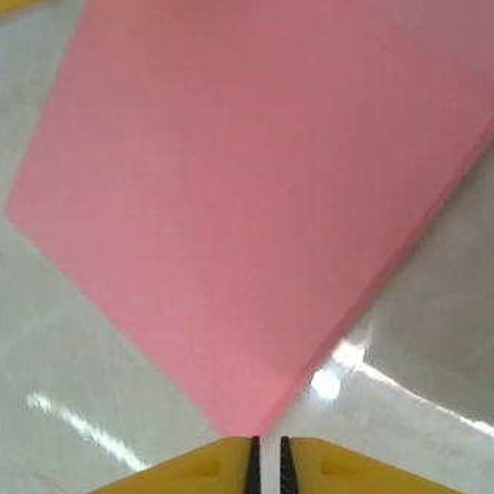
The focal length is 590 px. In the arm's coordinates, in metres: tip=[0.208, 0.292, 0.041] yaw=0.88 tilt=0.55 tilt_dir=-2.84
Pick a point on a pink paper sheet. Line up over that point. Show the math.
Pink paper sheet: at (283, 87)
Going straight down, the gripper lands at: (342, 389)
Error right in the image ≈ -0.012 m
Error up in the image ≈ 0.062 m
Image right, in the arm's axes = (cos(yaw), sin(yaw)) = (cos(0.88), sin(0.88)) = (0.637, 0.771)
Image up, in the arm's axes = (-sin(yaw), cos(yaw)) = (-0.771, 0.637)
Move = error right · image right + error up · image up = -0.012 · (0.637, 0.771) + 0.062 · (-0.771, 0.637) = (-0.055, 0.030) m
New position = tip + move = (0.208, 0.292) + (-0.055, 0.030) = (0.153, 0.322) m
Distance to move = √((-0.055)² + 0.030²) = 0.063 m
Lined up before the move (within 0.02 m)? 0.063 ≥ 0.02, so no
